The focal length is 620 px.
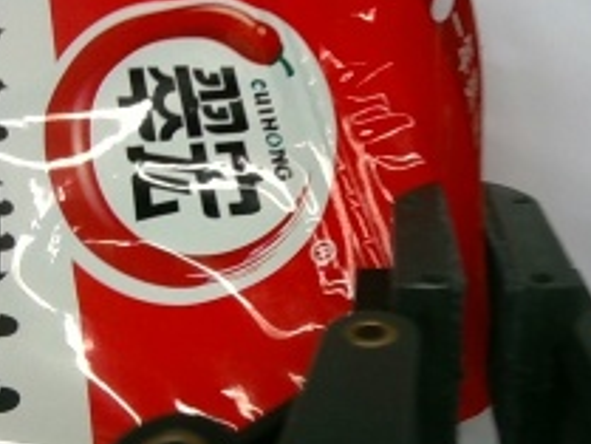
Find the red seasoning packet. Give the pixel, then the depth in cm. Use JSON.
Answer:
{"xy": [159, 182], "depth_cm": 13.6}

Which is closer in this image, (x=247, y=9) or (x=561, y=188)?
(x=561, y=188)

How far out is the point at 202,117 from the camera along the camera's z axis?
0.465ft

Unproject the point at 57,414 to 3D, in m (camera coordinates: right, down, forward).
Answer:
(-0.040, 0.033, 0.117)

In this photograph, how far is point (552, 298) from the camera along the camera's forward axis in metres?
0.07

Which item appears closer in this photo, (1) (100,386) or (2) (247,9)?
(1) (100,386)

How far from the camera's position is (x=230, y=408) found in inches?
4.35

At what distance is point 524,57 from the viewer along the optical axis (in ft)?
0.47

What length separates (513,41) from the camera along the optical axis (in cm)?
14.6

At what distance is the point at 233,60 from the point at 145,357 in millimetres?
70

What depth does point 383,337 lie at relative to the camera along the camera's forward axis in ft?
0.23

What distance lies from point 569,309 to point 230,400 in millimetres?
64

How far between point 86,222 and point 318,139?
50 millimetres

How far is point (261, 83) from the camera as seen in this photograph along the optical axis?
0.471 feet

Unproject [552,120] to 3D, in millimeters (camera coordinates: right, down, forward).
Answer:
(60, -24, 134)

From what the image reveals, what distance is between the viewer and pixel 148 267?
0.421 feet
